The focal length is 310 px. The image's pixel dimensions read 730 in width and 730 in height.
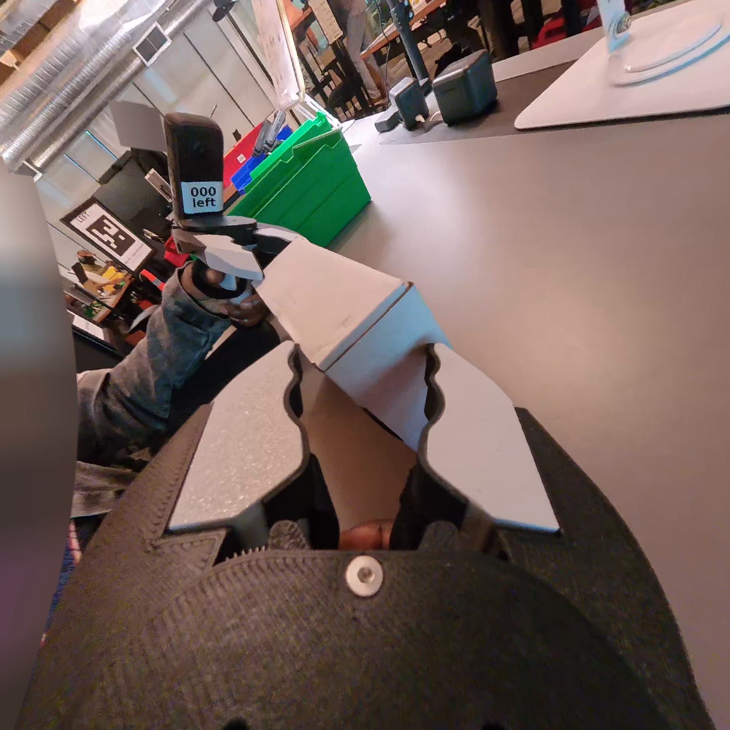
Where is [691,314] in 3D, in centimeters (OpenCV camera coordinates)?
(16.7, -2.6, 15.7)

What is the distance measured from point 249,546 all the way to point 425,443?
0.05 m

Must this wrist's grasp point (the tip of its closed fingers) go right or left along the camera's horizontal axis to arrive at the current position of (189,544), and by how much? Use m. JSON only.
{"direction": "left", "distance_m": 0.033}

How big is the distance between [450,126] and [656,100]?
0.965 feet

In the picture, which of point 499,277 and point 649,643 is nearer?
point 649,643

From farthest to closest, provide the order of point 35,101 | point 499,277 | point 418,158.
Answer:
1. point 35,101
2. point 418,158
3. point 499,277

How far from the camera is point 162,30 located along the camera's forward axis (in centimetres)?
471.4

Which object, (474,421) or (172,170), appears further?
(172,170)

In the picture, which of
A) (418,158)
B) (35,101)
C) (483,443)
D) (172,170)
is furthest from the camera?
(35,101)

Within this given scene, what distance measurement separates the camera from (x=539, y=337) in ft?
0.64

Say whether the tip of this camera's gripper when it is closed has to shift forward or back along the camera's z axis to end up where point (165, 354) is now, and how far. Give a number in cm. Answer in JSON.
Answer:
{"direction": "forward", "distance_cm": 24.1}

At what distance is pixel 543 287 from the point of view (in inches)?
8.49

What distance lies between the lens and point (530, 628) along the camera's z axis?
0.04 m

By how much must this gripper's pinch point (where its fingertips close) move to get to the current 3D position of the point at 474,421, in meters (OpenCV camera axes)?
(0.031, 0.024, -0.059)

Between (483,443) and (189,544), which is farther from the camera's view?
(483,443)

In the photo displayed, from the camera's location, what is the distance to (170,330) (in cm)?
37.0

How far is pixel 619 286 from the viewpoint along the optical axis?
0.18m

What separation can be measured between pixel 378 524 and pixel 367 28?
5132 millimetres

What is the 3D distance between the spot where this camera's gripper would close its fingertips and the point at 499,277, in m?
0.16

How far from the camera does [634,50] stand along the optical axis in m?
0.30

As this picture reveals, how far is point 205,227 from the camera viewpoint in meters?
0.28

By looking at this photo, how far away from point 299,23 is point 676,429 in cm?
461.1

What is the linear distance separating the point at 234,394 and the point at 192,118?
0.965ft

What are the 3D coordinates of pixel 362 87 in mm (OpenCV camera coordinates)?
(-29, -3294, 3632)

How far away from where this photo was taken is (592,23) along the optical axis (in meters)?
1.56

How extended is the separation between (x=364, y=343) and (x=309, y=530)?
13.4 cm

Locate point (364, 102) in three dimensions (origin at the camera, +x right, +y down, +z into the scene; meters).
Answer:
(-0.007, -3.153, 3.678)
